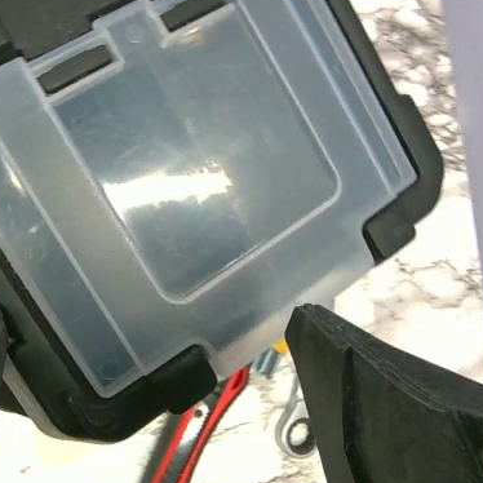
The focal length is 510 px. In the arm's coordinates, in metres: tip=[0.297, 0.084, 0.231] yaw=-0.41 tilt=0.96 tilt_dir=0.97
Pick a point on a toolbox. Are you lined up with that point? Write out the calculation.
Toolbox: at (145, 146)
Where the gripper would land, going straight down: (143, 317)
Error right in the image ≈ 0.002 m
Error up in the image ≈ 0.054 m
Image right, in the arm's axes = (cos(yaw), sin(yaw)) = (cos(-0.41), sin(-0.41)) = (0.917, -0.399)
Image up, in the arm's axes = (-sin(yaw), cos(yaw)) = (0.399, 0.917)
Move = error right × image right + error up × image up = 0.002 × (0.917, -0.399) + 0.054 × (0.399, 0.917) = (0.023, 0.049) m
Target = tip + move = (0.297, 0.084) + (0.023, 0.049) = (0.320, 0.133) m
Distance to move = √(0.023² + 0.049²) = 0.054 m
Lined up (within 0.02 m)? 0.054 ≥ 0.02, so no
